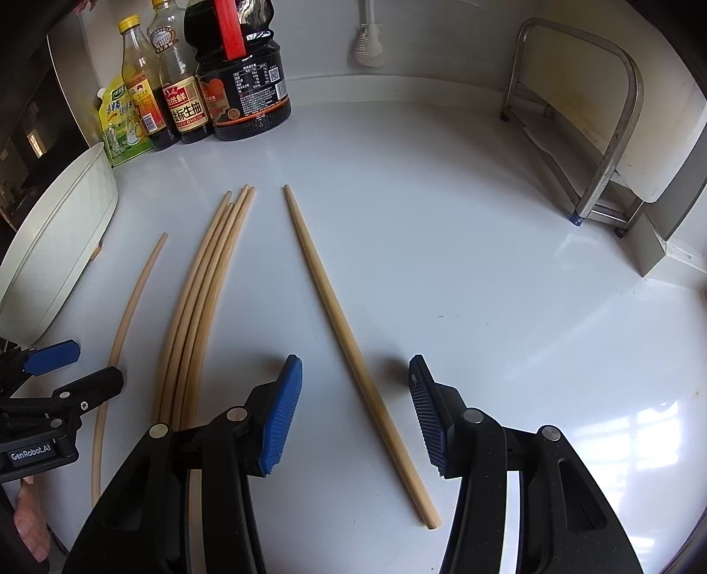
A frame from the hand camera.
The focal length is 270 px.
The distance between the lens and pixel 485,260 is 6.1 inches.
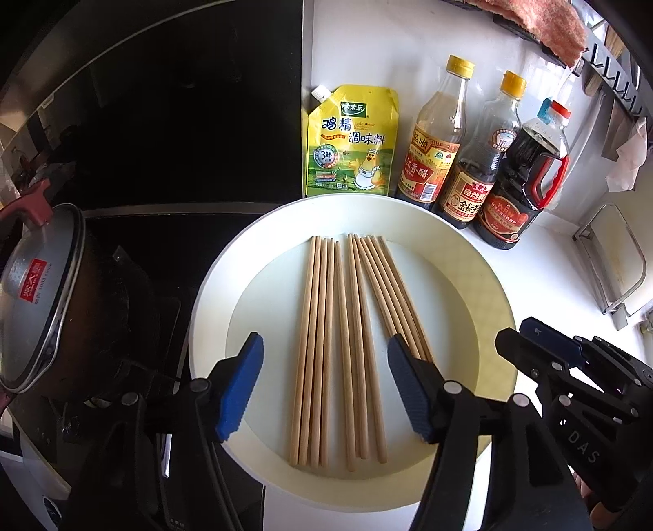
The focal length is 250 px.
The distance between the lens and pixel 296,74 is 7.6 inches.
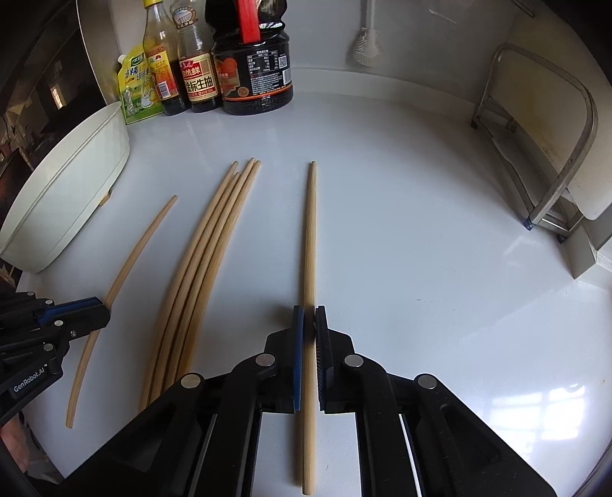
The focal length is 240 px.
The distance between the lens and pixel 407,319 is 5.0 inches.
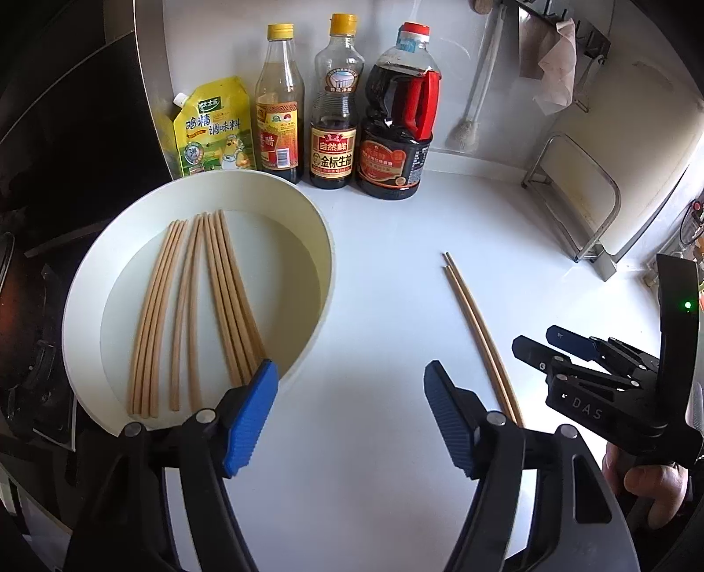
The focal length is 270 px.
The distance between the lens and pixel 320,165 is 13.6 inches.
